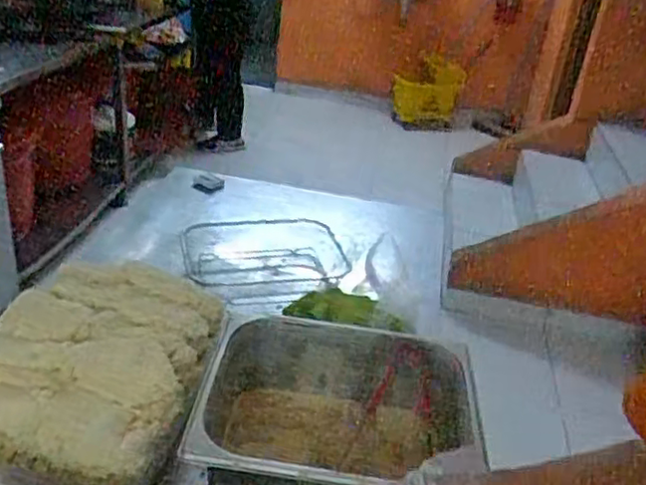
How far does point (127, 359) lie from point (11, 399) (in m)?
0.137

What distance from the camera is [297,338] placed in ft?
3.001

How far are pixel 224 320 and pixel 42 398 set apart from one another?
286 mm

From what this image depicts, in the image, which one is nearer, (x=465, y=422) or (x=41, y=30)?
(x=465, y=422)

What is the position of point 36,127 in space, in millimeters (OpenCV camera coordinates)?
(-1183, -471, 2629)

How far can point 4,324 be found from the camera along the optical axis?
2.696 ft

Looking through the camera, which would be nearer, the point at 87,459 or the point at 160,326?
the point at 87,459

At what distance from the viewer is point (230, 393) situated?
90.7 centimetres

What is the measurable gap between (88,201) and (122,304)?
1987 millimetres

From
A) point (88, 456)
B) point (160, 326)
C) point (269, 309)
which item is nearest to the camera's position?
point (88, 456)

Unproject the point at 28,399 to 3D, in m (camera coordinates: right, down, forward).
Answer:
(-0.341, 0.182, 0.753)

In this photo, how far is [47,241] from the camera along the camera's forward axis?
8.487 feet

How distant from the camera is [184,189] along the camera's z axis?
1.563 meters

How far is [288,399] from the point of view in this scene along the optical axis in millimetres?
920

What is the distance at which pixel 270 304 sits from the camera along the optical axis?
1179 mm

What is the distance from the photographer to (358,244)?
4.674 ft

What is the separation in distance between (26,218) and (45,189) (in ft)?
0.489

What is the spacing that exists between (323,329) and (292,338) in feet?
0.151

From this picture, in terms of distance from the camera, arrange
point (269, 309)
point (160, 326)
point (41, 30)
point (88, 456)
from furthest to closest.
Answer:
point (41, 30), point (269, 309), point (160, 326), point (88, 456)

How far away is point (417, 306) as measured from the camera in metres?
1.221

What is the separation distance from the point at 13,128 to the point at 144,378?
2.089 meters

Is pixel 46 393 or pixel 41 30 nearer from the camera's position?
pixel 46 393

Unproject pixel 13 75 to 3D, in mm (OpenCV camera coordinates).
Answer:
(-1225, -660, 2506)
